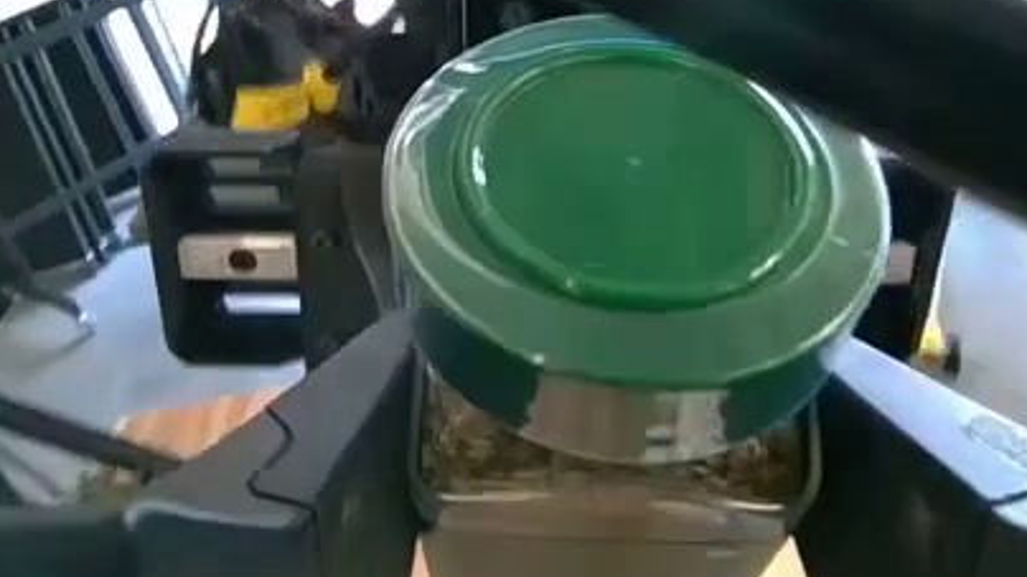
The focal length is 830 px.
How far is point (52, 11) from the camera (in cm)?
272.4
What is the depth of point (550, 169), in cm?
7.2
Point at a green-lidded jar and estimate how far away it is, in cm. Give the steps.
Location: (636, 212)
Endpoints: (394, 135), (821, 353)
Span in pixels = sqrt((821 - 394)^2 + (353 - 135)^2) = 479 px
Physical span ≈ 4.1 cm
Distance = focal length * physical span / span in pixels = 830 * 4.1 / 479 = 7.1 cm
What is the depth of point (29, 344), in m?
2.510
